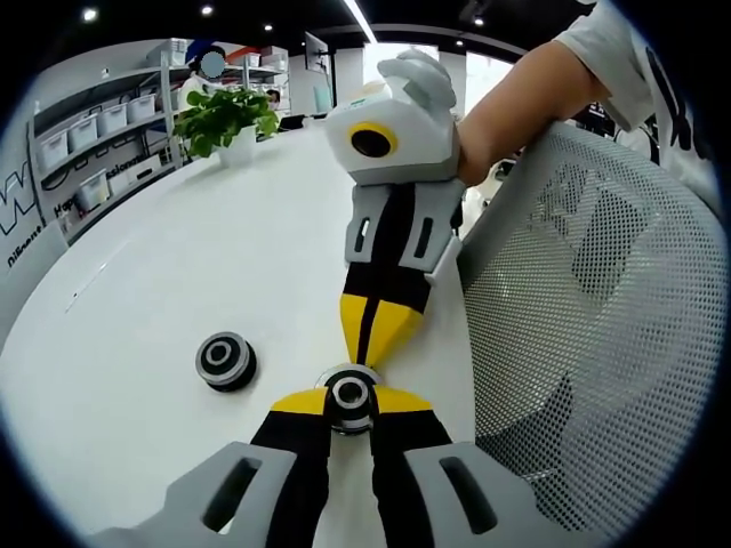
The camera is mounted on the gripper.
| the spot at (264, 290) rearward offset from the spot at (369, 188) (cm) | 4.4 |
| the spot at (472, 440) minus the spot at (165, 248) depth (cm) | -17.3 |
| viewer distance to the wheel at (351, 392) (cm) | 12.8 |
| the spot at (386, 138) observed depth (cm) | 11.2 |
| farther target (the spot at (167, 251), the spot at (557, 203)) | spot at (167, 251) |
